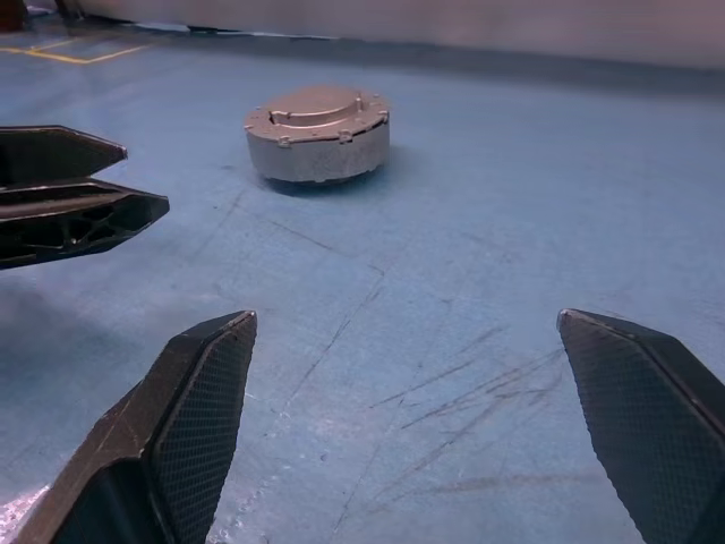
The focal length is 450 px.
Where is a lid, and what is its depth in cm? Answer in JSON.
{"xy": [321, 112], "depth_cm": 27.5}
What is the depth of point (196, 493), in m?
0.07
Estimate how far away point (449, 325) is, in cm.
19.1
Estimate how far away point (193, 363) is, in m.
0.07
